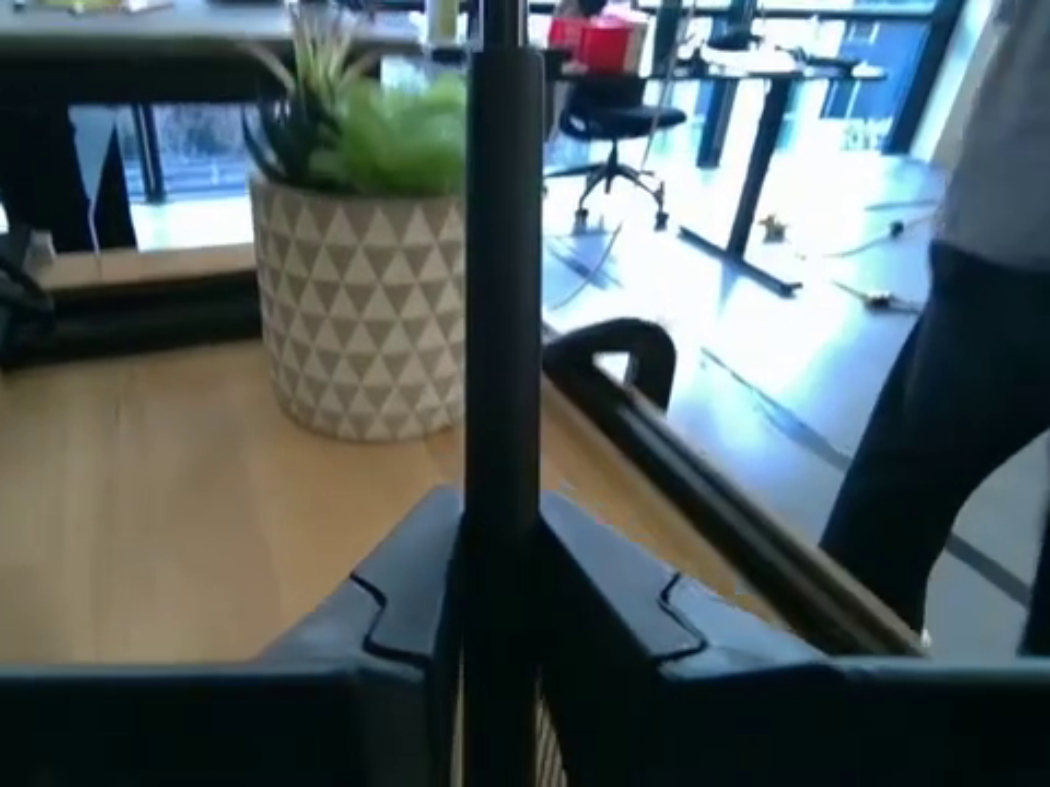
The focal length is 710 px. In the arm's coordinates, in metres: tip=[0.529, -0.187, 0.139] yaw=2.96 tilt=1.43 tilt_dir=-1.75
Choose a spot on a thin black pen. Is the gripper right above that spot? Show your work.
Thin black pen: at (502, 329)
Where the gripper would land: (502, 514)
Error right in the picture ~ -0.004 m
Error up in the picture ~ -0.006 m, ignoring height (the point only appears above the landing spot because of the viewpoint)
Picture right, in the arm's axes = (cos(yaw), sin(yaw)) = (cos(2.96), sin(2.96)) = (-0.984, 0.181)
Picture up, in the arm's axes = (-sin(yaw), cos(yaw)) = (-0.181, -0.984)
Move = error right * picture right + error up * picture up = -0.004 * (-0.984, 0.181) + (-0.006) * (-0.181, -0.984) = (0.005, 0.005) m
New position = tip + move = (0.529, -0.187) + (0.005, 0.005) = (0.534, -0.182) m
Length of the move = sqrt(0.005**2 + 0.005**2) = 0.007 m
Lined up (within 0.02 m)? 0.007 < 0.02, so yes
